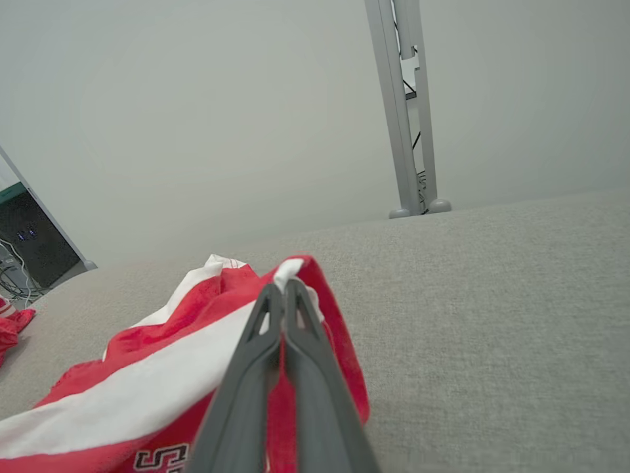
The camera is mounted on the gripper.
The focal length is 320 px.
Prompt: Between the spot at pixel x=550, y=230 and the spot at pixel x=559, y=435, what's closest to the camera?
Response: spot at pixel x=559, y=435

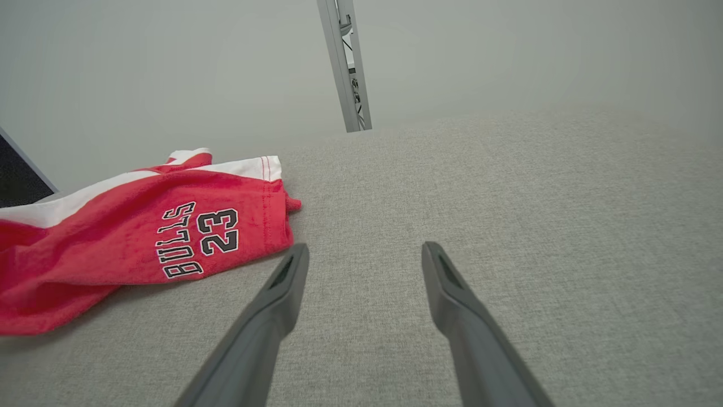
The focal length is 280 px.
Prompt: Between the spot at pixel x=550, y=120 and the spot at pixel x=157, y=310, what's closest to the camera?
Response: spot at pixel x=157, y=310

